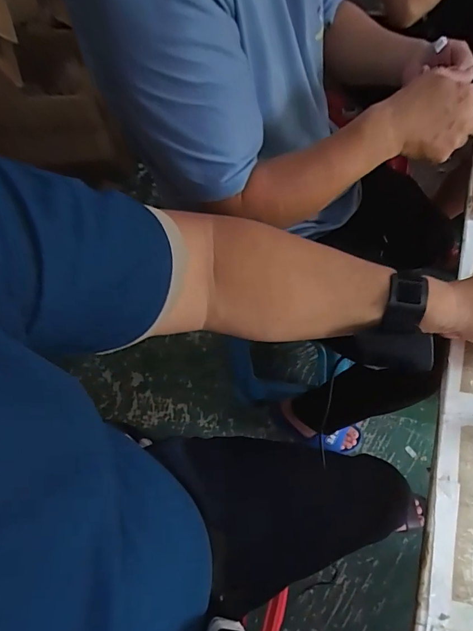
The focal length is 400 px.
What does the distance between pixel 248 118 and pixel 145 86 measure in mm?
107

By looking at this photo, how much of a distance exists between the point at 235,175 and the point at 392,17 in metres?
0.647

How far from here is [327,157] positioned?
0.517m

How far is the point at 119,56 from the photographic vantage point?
1.520 ft

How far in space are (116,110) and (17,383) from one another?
1.303ft

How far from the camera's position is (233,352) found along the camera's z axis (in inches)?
53.37

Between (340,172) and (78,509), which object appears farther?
(340,172)

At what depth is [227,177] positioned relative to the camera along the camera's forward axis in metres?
0.540

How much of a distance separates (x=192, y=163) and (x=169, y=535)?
0.412 m

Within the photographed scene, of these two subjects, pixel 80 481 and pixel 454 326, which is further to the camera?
pixel 454 326

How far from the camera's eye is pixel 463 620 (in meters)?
0.251

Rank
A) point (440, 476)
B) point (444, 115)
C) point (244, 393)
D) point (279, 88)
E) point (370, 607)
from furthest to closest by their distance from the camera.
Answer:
point (244, 393) > point (370, 607) > point (279, 88) > point (444, 115) > point (440, 476)

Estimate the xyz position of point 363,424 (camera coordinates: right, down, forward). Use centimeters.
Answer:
(38.7, 33.4, 110.2)

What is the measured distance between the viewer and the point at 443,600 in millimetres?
264

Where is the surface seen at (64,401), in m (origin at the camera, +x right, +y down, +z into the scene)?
(-0.097, 0.056, 0.254)

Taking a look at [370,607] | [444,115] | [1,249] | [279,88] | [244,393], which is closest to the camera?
[1,249]

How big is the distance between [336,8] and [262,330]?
26.48 inches

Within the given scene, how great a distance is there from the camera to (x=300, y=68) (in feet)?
1.917

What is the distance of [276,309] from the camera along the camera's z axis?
37.0 centimetres

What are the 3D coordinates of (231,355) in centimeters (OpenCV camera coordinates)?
(0.0, 15.5, 135.9)

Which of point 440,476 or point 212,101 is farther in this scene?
point 212,101

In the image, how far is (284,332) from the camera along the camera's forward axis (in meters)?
0.383

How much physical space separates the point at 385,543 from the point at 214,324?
34.32 inches
